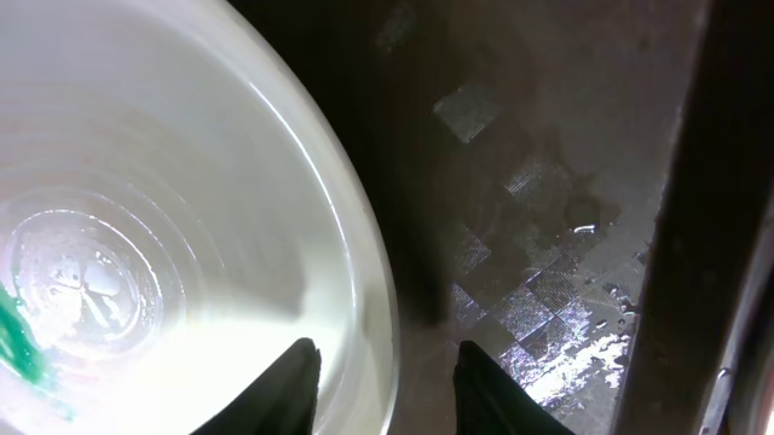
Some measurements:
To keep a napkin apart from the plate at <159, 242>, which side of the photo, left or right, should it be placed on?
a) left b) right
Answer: b
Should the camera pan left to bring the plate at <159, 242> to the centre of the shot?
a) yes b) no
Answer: a
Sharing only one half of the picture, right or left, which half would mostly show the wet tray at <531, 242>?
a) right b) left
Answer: a
